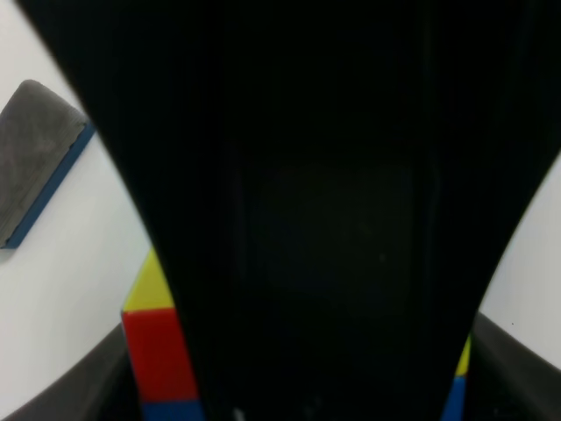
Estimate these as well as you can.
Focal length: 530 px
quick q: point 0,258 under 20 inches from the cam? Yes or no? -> yes
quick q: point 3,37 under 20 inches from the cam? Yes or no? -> yes
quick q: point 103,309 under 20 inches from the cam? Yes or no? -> yes
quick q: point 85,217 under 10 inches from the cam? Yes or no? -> no
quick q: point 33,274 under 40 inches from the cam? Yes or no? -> yes
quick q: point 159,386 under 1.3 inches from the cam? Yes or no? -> no
